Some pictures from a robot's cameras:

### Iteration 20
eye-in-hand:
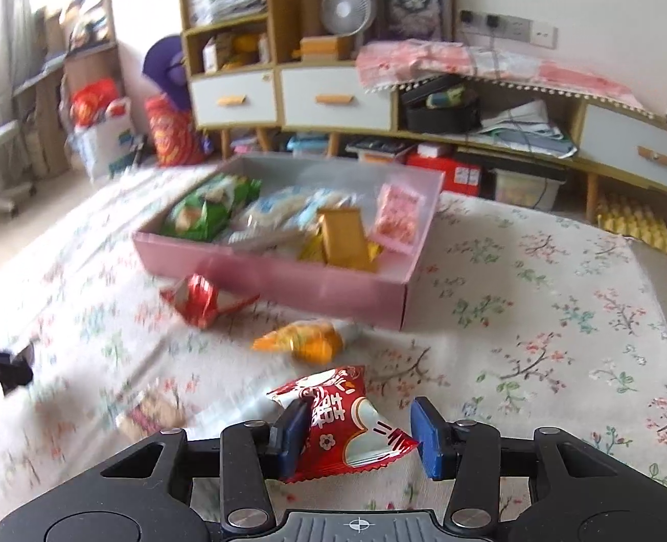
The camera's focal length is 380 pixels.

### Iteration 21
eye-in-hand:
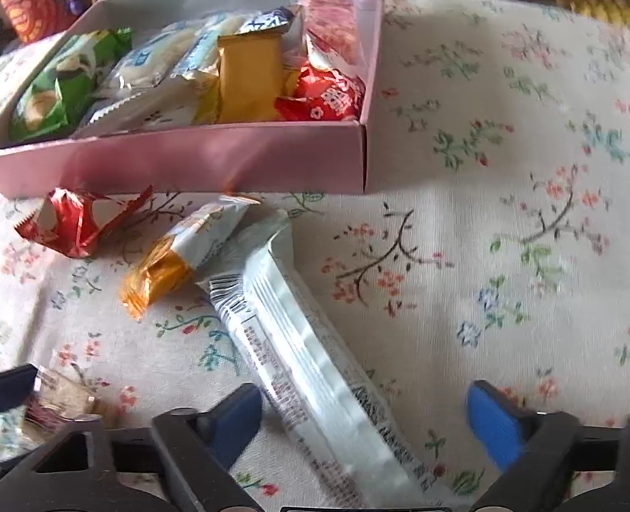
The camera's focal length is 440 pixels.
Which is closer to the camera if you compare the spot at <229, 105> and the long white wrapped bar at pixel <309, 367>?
The long white wrapped bar at pixel <309, 367>, it seems.
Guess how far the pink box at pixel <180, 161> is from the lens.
Maybe 8.0 inches.
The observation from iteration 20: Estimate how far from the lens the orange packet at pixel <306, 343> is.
Roughly 8.2 inches.
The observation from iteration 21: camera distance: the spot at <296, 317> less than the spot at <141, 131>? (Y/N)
Y
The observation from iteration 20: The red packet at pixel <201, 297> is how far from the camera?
10.5 inches, roughly.
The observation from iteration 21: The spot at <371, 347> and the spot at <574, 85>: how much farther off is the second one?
That's about 2.8 inches.
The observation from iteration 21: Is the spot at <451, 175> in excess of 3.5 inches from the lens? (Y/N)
Y
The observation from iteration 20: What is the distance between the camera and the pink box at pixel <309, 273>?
10.2 inches or so.
